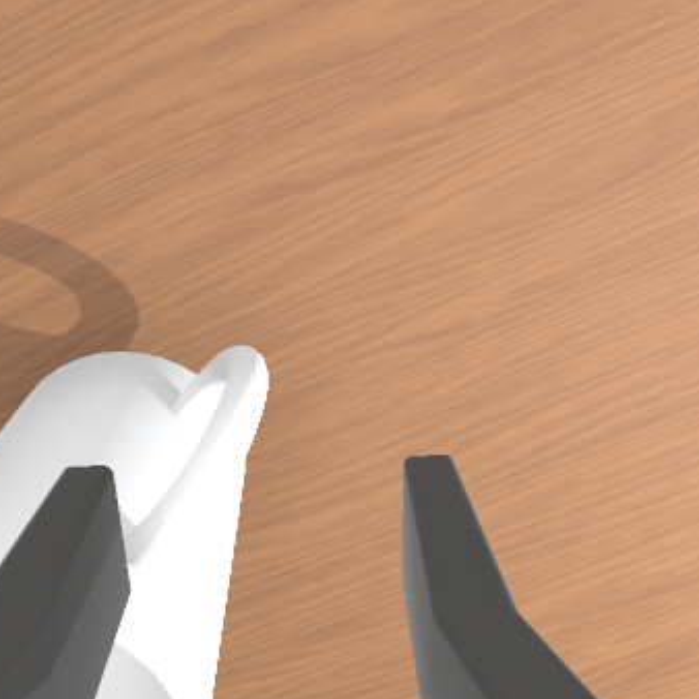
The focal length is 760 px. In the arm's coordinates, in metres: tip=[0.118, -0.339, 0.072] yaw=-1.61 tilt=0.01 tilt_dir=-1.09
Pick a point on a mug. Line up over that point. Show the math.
Mug: at (164, 606)
Spot straight below the gripper: (286, 270)
Gap right in the picture ≈ -0.023 m
Gap up in the picture ≈ -0.040 m
Picture right, in the arm's axes = (cos(yaw), sin(yaw)) = (cos(-1.61), sin(-1.61)) = (-0.039, -0.999)
Picture up, in the arm's axes = (-sin(yaw), cos(yaw)) = (0.999, -0.039)
Move = gap right × picture right + gap up × picture up = -0.023 × (-0.039, -0.999) + (-0.040) × (0.999, -0.039) = (-0.039, 0.025) m
Target = tip + move = (0.118, -0.339) + (-0.039, 0.025) = (0.079, -0.314) m
Length of the move = √((-0.039)² + 0.025²) = 0.046 m
Lined up before the move (within 0.02 m)? 0.046 ≥ 0.02, so no
